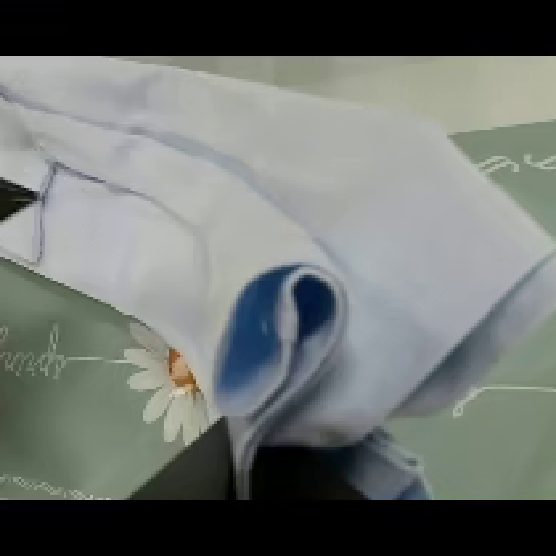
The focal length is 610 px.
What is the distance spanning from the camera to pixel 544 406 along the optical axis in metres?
0.322

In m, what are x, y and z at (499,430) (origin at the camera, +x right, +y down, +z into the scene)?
(0.119, 0.082, 0.332)

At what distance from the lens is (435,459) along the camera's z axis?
0.347m

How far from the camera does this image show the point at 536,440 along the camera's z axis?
0.324 m

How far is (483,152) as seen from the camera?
329 mm

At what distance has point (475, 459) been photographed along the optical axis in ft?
1.109

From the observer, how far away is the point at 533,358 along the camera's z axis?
0.323m

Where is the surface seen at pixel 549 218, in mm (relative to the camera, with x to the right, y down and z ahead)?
(135, -29, 316)

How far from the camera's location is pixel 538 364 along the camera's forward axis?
32.2 centimetres

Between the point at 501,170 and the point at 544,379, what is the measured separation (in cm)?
11.0

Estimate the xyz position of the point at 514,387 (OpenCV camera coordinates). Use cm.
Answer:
(12.5, 5.9, 32.9)

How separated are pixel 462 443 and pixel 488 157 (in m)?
0.155

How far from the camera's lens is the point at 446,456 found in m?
0.345

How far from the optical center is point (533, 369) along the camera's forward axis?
0.324 m
